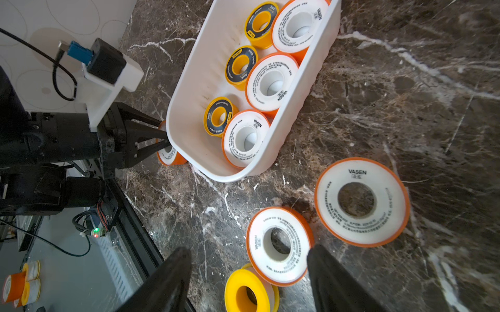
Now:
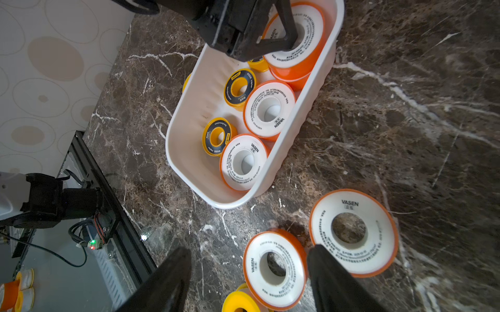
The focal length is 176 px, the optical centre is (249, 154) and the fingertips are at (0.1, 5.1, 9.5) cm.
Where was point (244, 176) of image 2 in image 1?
[247, 152]
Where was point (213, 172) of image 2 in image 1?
[215, 153]
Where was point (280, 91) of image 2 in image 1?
[283, 63]
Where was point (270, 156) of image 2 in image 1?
[272, 126]
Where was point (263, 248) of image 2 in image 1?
[266, 224]
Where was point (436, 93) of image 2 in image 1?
[448, 55]
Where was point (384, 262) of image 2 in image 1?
[395, 230]
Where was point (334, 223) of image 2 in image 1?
[340, 196]
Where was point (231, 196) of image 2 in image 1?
[233, 171]
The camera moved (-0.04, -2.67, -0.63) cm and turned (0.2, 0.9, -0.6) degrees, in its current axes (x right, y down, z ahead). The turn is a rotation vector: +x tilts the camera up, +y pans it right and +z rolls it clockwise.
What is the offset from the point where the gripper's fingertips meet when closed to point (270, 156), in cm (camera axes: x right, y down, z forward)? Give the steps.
Match in image 1: (272, 126)
Lens distortion: small
Without the rotation = (272, 126) rotated by (-0.2, -0.9, 0.6) degrees = (269, 127)
Disparity in y = 127 - 156 = -29 px
Pixels from centre = 127 - 154 = -27 px
Depth = (focal length * move down - pixels from centre * move ahead) / disparity = (176 * (-2.67) - (-27) * (-0.63)) / (-29) = (-469.92 - 17.01) / (-29) = -486.93 / (-29) = 16.8 cm
Right of the camera = (x - centre x) * depth / focal length = (270 - 249) * 16.8 / 176 = 2.0 cm
Down from the camera = (y - centre y) * depth / focal length = (156 - 154) * 16.8 / 176 = 0.2 cm
From the fingertips = (right, down, depth) - fingertips = (2.0, 0.2, 16.8) - (0.1, 5.1, 9.5) = (1.9, -4.9, 7.3) cm
Between the fingers? no
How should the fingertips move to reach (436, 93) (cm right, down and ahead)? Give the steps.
Match in image 1: (448, 55)
Lens distortion: small
Without the rotation = (448, 55) rotated by (-0.2, -0.9, 0.6) degrees = (442, 60)
Disparity in y = 60 - 93 = -33 px
Pixels from centre = 60 - 154 = -94 px
Depth = (focal length * move down - pixels from centre * move ahead) / disparity = (176 * (-2.67) - (-94) * (-0.63)) / (-33) = (-469.92 - 59.22) / (-33) = -529.14 / (-33) = 16.0 cm
Right of the camera: about 17.1 cm
Down from the camera: about -5.2 cm
From the fingertips = (right, down, depth) - fingertips = (17.1, -5.2, 16.0) - (0.1, 5.1, 9.5) = (17.0, -10.3, 6.5) cm
Between the fingers? no
